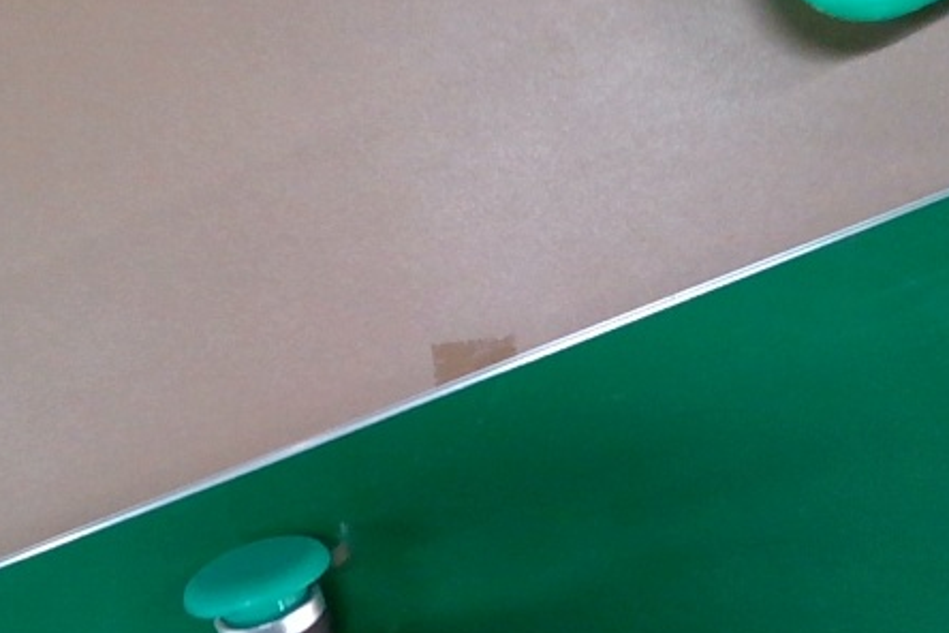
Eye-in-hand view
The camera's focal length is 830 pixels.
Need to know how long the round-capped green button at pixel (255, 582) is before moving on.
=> about 3.8 centimeters
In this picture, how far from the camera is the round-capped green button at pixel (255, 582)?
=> about 21.6 centimeters
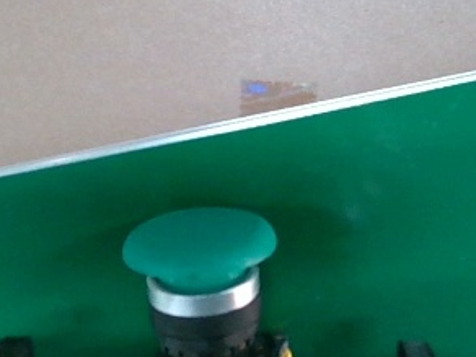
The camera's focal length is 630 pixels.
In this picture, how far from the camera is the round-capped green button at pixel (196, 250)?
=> about 16.0 centimeters
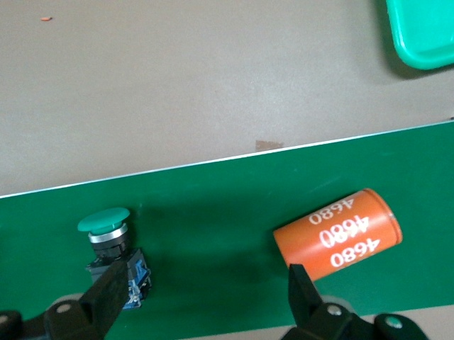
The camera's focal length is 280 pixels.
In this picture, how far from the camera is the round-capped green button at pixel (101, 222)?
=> about 21.5 centimeters
